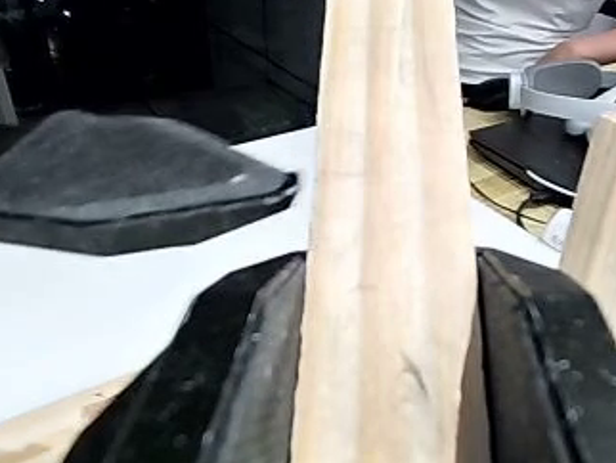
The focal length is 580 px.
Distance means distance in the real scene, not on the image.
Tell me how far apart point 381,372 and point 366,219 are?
1.07 inches

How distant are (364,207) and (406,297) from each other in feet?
0.061

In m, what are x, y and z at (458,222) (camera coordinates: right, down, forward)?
(0.026, -0.001, 0.098)

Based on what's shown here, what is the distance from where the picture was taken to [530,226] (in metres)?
0.548

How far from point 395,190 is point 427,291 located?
2.0 cm

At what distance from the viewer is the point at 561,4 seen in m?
1.090

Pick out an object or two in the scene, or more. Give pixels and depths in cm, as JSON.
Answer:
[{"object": "wooden crossbar", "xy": [385, 154], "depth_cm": 10.7}]

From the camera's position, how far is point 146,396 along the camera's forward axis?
64mm

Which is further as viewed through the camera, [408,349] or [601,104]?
[601,104]

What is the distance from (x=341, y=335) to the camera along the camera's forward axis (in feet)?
0.299

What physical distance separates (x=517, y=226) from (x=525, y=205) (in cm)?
4.7

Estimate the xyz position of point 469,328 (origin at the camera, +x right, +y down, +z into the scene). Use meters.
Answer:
(0.025, 0.015, 0.088)

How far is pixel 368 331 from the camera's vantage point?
91 mm

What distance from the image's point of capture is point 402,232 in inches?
3.88

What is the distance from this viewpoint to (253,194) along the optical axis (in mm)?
115

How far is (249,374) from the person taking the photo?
0.067 metres

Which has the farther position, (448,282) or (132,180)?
(132,180)
